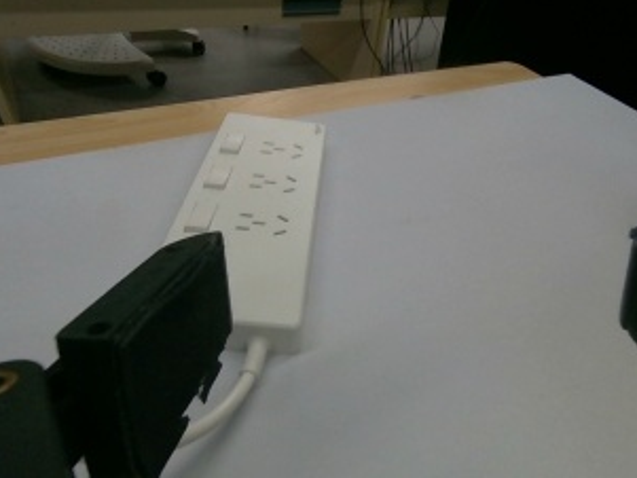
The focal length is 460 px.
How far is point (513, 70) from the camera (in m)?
0.704
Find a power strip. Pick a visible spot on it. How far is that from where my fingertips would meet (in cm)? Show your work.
Where the fingertips would meet: pixel (416, 254), depth ≈ 11.4 cm
Power strip: pixel (250, 199), depth ≈ 30.8 cm
Forward = object depth - fingertip depth = 30.8 - 11.4 = 19.4 cm
Right of the fingertips ≈ -9.4 cm
Down from the fingertips ≈ -2.4 cm
Straight-line distance = √(forward² + right² + down²) = √(19.4² + (-9.4)² + (-2.4)²) = 21.7 cm
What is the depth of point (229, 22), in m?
1.394
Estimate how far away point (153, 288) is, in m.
0.071
